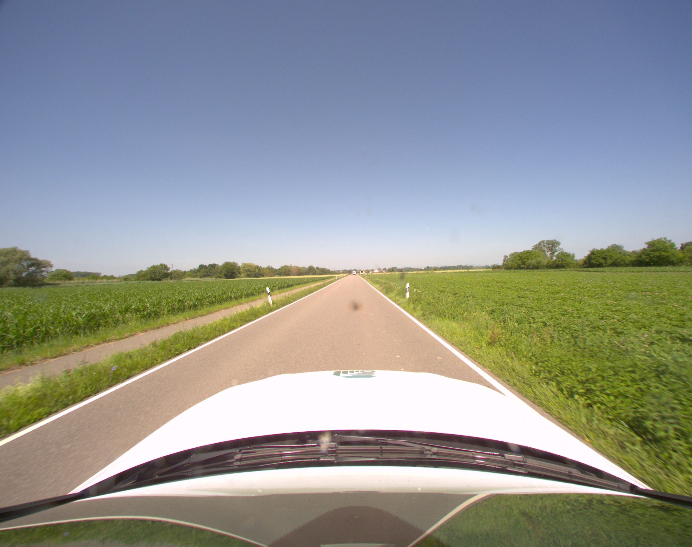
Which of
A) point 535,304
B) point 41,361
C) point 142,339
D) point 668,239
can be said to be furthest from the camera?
point 668,239

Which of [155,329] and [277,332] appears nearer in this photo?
[277,332]

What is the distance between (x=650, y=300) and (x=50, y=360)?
20.0 meters

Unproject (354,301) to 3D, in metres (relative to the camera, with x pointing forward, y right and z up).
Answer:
(13.94, 0.19, -1.55)

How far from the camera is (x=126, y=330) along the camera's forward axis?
29.9ft

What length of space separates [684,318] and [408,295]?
8.68 m

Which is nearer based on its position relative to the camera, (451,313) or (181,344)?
(181,344)

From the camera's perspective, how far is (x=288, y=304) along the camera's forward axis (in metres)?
14.1

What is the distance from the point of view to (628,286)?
17054mm

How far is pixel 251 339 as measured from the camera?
6.39 metres

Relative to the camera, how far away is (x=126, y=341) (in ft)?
26.7

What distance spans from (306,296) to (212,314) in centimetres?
685

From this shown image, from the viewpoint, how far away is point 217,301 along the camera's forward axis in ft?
56.0

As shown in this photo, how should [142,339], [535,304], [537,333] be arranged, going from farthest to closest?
[535,304], [142,339], [537,333]

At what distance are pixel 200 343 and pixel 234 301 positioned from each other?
1278 cm

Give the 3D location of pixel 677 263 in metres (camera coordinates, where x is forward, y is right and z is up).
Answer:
(72.02, 90.89, 2.28)

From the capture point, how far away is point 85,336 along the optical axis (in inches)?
323

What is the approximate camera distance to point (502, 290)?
1682 cm

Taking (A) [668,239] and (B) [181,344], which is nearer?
(B) [181,344]

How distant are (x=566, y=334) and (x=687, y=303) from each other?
8.81 metres

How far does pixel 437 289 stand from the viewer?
20.0 m

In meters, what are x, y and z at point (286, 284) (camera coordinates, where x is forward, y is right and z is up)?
(33.73, -8.40, -1.60)

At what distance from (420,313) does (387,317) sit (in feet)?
3.90
